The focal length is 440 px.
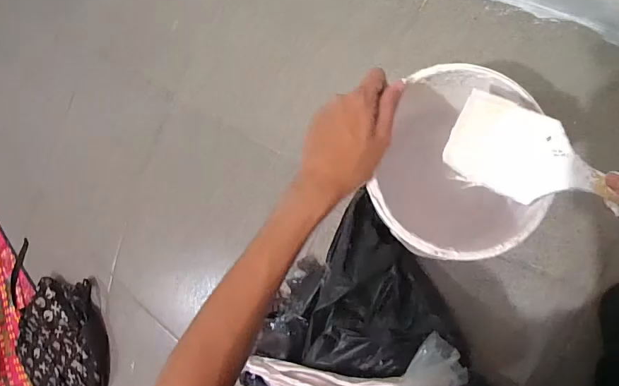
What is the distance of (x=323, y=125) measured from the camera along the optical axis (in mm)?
364

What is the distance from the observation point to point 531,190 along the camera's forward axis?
0.32 metres

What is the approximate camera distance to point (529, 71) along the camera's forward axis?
541 mm

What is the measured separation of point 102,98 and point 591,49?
40.12 inches

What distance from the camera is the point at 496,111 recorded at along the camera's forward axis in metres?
0.34

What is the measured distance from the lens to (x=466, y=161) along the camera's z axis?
13.98 inches

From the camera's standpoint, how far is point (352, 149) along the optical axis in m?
0.35

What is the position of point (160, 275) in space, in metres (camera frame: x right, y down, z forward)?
(-0.294, 0.160, 0.798)

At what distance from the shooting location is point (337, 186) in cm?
34.4

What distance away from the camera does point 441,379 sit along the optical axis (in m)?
0.48

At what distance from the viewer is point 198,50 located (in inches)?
32.60

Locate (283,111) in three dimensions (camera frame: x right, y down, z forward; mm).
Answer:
(-45, -133, 716)

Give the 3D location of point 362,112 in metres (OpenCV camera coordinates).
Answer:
(0.044, -0.067, 0.358)
